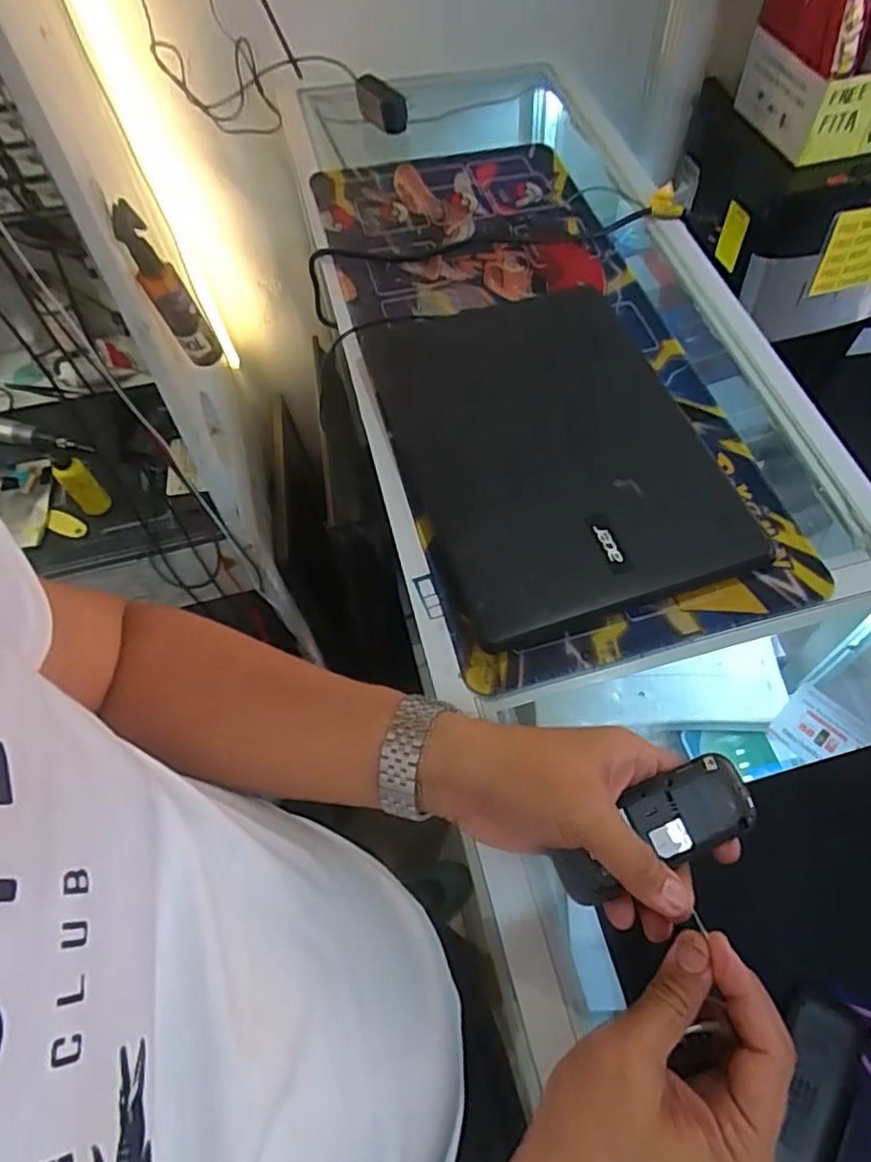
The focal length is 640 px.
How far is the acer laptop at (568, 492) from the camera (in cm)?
55.2
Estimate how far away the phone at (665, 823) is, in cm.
33.5
